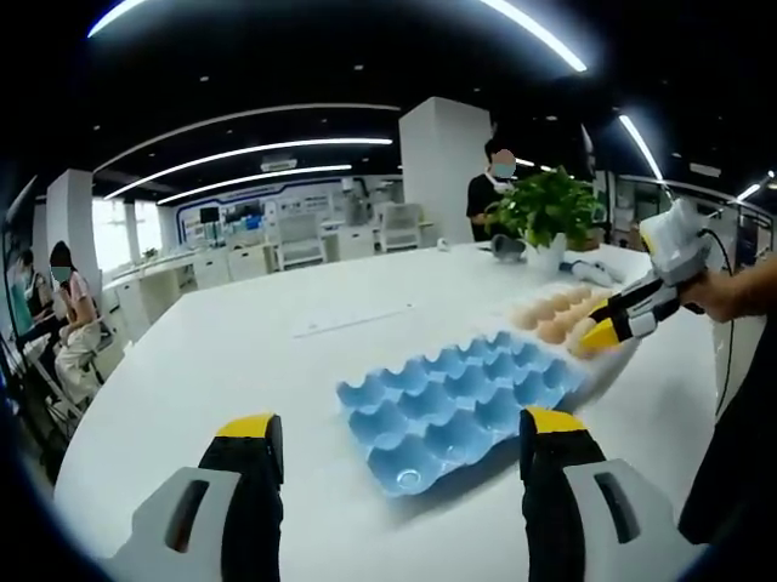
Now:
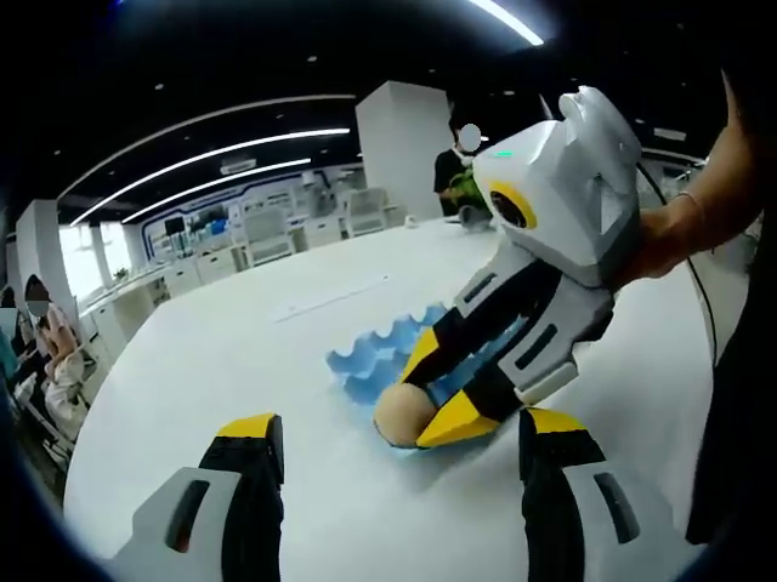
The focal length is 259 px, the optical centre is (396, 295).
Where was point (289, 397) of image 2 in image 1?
[297, 418]
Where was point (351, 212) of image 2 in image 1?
[386, 225]
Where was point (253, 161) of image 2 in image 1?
[293, 162]
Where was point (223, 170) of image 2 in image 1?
[264, 167]
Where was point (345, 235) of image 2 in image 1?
[378, 248]
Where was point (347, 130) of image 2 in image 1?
[389, 141]
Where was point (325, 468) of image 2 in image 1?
[319, 493]
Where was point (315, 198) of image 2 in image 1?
[351, 206]
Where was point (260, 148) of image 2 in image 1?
[301, 150]
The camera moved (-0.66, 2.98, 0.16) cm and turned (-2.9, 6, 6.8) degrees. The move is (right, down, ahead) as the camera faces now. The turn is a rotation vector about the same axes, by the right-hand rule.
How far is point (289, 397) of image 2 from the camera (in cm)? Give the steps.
Match in image 1: (297, 418)
Lens distortion: too large to triangulate
Estimated depth ~ 23.4 cm
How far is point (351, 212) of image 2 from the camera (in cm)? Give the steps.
Match in image 1: (386, 225)
Lens distortion: small
Corrected for the turn = (386, 225) rotated by (2.9, -6, -6.8) degrees = (349, 213)
Disparity in x = 349 - 351 = -2 px, too small to triangulate
Estimated depth ~ 264.0 cm
